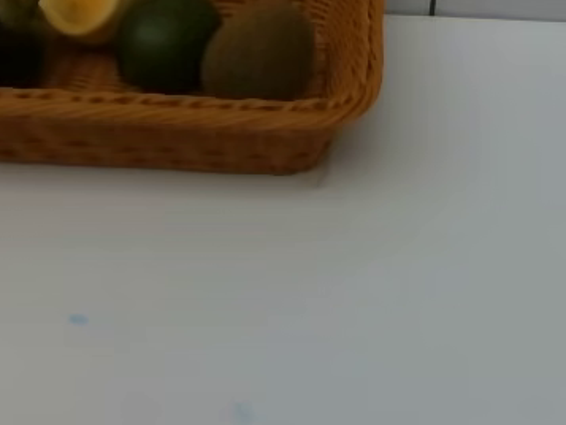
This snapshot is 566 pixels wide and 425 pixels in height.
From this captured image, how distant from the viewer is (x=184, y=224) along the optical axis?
0.529 m

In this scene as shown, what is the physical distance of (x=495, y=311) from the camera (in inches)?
18.76

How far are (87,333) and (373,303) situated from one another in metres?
0.141

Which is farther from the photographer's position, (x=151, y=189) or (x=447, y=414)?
(x=151, y=189)

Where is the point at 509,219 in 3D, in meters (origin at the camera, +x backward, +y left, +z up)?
(-0.523, -0.126, -0.004)

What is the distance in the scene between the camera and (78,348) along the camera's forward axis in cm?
47.2

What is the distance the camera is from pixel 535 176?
1.790ft

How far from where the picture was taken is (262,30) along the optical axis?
539 mm

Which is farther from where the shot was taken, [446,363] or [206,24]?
[206,24]

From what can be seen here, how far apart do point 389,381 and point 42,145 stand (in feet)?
0.770

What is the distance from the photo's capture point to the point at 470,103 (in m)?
0.596

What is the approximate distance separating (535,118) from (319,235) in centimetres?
16.6

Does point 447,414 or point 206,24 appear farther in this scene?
point 206,24

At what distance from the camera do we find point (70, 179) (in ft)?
1.824

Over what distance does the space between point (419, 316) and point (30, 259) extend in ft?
0.672

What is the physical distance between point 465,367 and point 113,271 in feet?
0.618

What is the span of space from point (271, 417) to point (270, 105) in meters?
0.162

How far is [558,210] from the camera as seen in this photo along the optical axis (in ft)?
1.726

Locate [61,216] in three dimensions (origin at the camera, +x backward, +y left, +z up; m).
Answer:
(-0.536, 0.120, -0.003)

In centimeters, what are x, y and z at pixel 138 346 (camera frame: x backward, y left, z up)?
(-47.0, 7.0, -6.5)

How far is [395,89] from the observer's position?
0.608 meters
